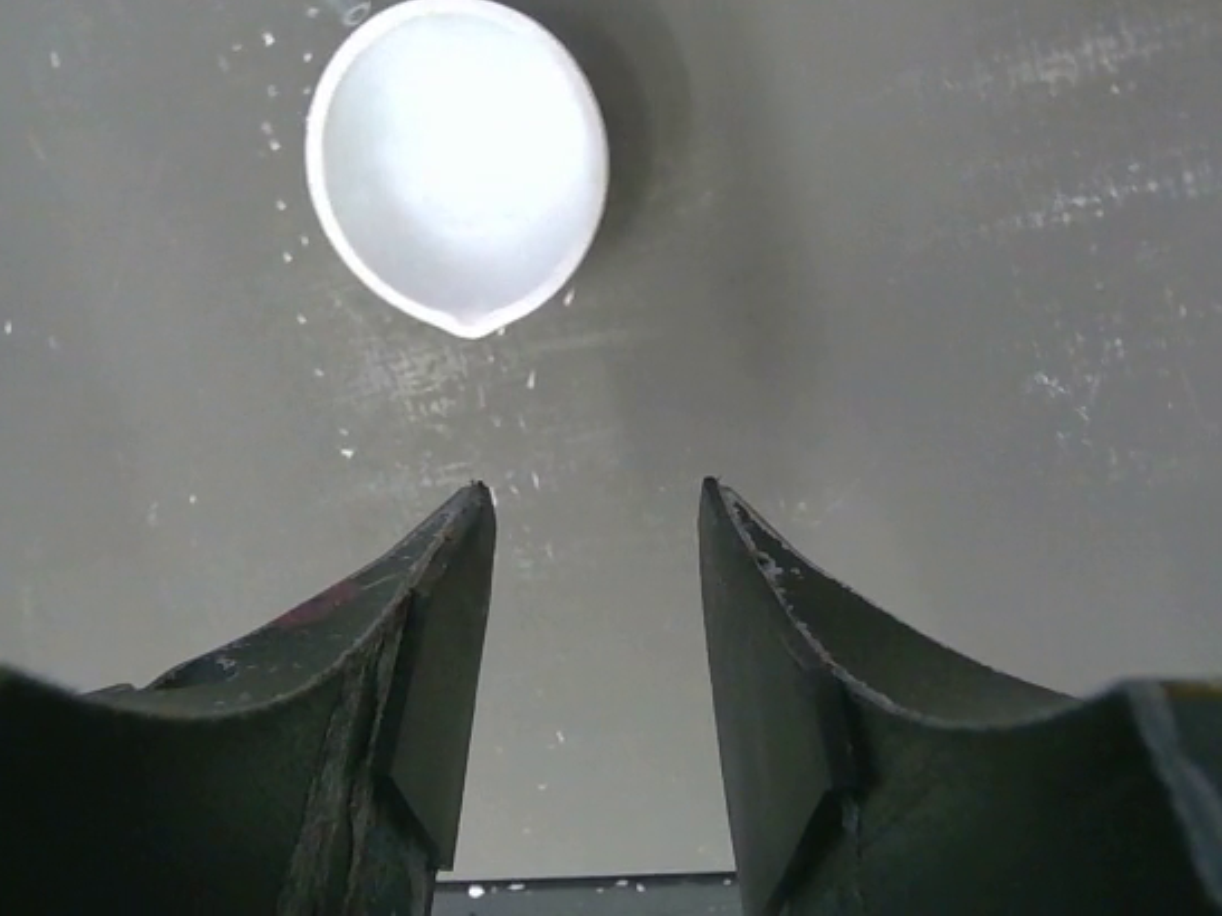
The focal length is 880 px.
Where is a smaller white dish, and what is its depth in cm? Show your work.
Pixel: (456, 150)
Opposite edges: (386, 299), (527, 18)
Apparent size = sqrt((527 - 386)^2 + (299 - 18)^2) = 314 px
Physical size ≈ 6.5 cm
Depth = focal length * physical size / apparent size = 880 * 6.5 / 314 = 18.2 cm
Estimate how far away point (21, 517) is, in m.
0.269
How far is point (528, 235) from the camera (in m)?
0.182
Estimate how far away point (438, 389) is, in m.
0.217
